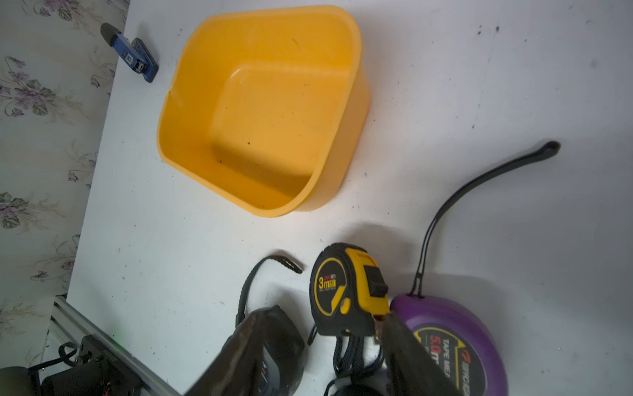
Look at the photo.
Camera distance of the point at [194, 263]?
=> about 0.305 metres
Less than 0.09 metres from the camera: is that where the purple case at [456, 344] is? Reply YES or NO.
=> NO
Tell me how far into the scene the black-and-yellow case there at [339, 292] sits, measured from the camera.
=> about 0.150 metres
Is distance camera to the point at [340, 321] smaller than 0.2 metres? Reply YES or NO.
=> YES
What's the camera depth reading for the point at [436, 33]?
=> about 0.194 metres
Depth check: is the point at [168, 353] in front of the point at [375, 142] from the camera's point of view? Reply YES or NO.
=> NO
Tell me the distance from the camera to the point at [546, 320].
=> about 0.137 metres
